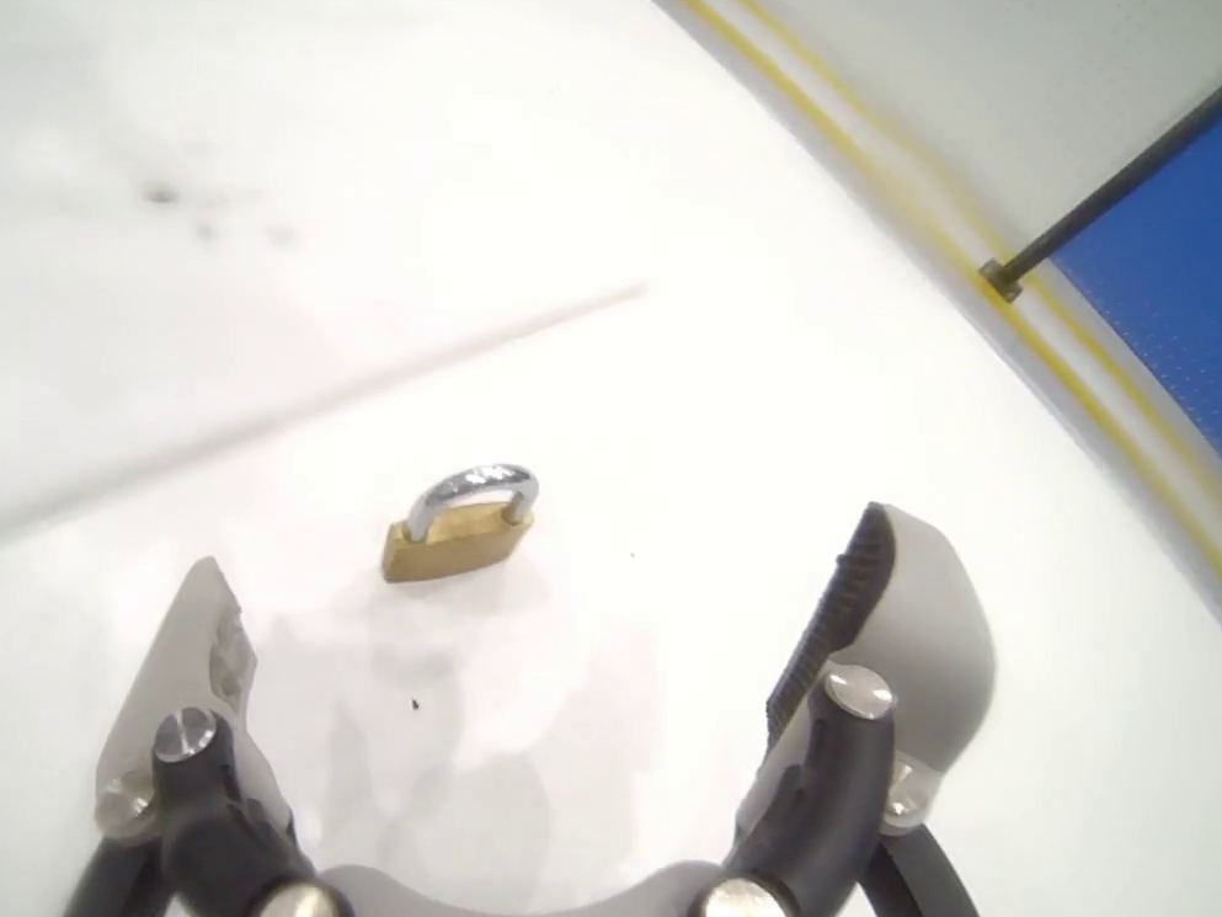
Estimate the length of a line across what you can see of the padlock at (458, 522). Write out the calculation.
Real size ≈ 4.5 cm
Opposite edges: (387, 540), (532, 504)
Size in pixels = sqrt((532 - 387)^2 + (540 - 504)^2) = 149 px
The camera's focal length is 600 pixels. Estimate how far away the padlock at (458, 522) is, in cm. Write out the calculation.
Depth = focal length * real size / size in pixels = 600 * 4.5 / 149 = 18.1 cm
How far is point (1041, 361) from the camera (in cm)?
161.3
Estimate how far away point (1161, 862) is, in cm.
26.1
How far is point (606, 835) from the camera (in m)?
0.188
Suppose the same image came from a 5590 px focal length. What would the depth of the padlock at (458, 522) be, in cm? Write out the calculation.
Depth = focal length * real size / size in pixels = 5590 * 4.5 / 149 = 168.8 cm
